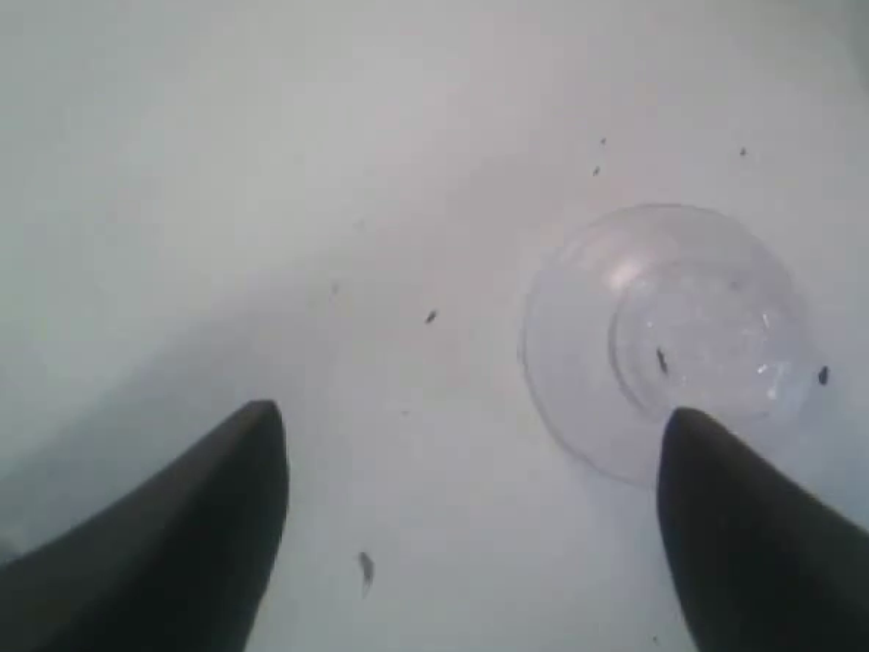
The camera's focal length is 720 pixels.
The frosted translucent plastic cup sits 5.4 in from the gripper's fingertips.
